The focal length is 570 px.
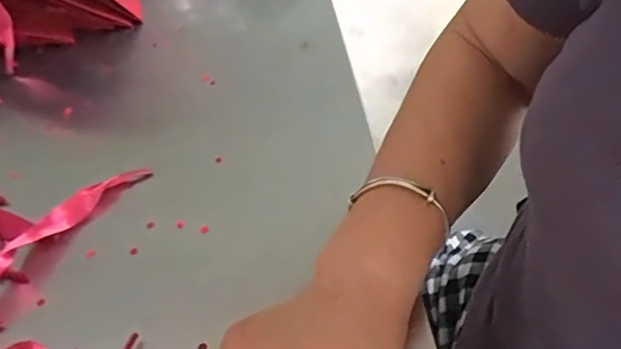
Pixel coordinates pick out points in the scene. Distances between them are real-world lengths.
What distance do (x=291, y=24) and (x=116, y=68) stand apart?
0.16 m

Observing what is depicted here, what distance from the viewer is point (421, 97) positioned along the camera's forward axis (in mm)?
343

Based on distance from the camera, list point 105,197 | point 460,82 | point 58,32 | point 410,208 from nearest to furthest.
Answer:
point 410,208 → point 460,82 → point 105,197 → point 58,32

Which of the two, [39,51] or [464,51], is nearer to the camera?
[464,51]

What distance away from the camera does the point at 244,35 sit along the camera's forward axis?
1.713 feet

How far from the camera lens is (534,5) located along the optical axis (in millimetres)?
290

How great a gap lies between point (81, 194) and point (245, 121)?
0.433 ft

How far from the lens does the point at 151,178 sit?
418 mm

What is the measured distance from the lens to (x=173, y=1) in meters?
0.57

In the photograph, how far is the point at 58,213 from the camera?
0.39 meters

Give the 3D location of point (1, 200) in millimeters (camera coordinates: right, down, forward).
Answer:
(-212, 19, 413)

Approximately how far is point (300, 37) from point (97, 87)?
0.583 ft

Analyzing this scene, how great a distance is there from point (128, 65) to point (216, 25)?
8.7cm

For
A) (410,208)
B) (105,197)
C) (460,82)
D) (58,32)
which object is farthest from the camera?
(58,32)

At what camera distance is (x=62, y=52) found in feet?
1.73

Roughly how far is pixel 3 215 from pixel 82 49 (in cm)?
18.5

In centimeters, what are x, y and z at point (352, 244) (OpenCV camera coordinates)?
(2.2, 3.6, 28.8)

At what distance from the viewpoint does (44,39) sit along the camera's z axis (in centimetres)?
52.7

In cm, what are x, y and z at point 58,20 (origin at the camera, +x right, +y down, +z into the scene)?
(-21.7, -13.3, 52.3)

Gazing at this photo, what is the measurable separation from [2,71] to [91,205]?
20.0 centimetres

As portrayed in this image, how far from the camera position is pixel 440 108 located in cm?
32.8

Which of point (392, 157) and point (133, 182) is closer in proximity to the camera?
point (392, 157)

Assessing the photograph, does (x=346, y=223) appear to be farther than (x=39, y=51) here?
No
